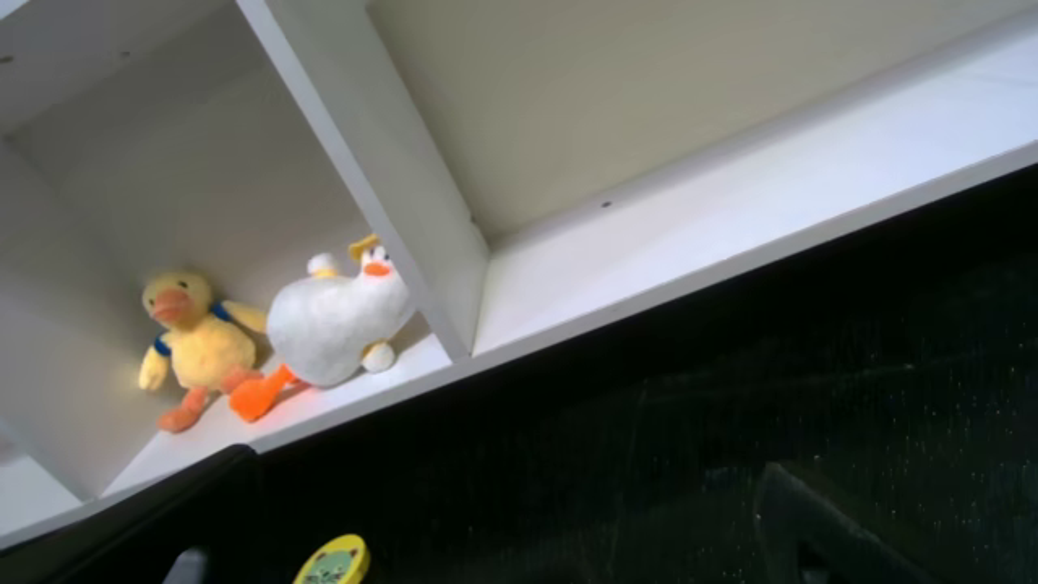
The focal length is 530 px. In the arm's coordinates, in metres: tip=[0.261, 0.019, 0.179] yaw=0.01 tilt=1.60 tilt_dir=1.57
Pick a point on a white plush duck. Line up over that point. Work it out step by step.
White plush duck: at (336, 317)
Going straight down, the gripper lands: below the picture
Error right in the picture ~ -0.152 m
Error up in the picture ~ 0.226 m
Picture right, in the arm's axes = (cos(yaw), sin(yaw)) = (cos(0.01), sin(0.01)) = (1.000, 0.010)
Picture up, in the arm's axes = (-sin(yaw), cos(yaw)) = (-0.010, 1.000)
Move = error right * picture right + error up * picture up = -0.152 * (1.000, 0.010) + 0.226 * (-0.010, 1.000) = (-0.154, 0.224) m
Goal = tip + move = (0.261, 0.019) + (-0.154, 0.224) = (0.107, 0.243) m
Length of the move = sqrt((-0.154)**2 + 0.224**2) = 0.272 m
Lined up already (within 0.02 m)? 0.272 >= 0.02, so no
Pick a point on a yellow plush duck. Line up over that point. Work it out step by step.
Yellow plush duck: at (206, 347)
Going straight down, the gripper lands: below the picture
Error right in the picture ~ -0.311 m
Error up in the picture ~ 0.296 m
Picture right, in the arm's axes = (cos(yaw), sin(yaw)) = (cos(0.01), sin(0.01)) = (1.000, 0.010)
Picture up, in the arm's axes = (-sin(yaw), cos(yaw)) = (-0.010, 1.000)
Move = error right * picture right + error up * picture up = -0.311 * (1.000, 0.010) + 0.296 * (-0.010, 1.000) = (-0.314, 0.293) m
Goal = tip + move = (0.261, 0.019) + (-0.314, 0.293) = (-0.053, 0.312) m
Length of the move = sqrt((-0.314)**2 + 0.293**2) = 0.429 m
Lined up already (within 0.02 m)? 0.429 >= 0.02, so no
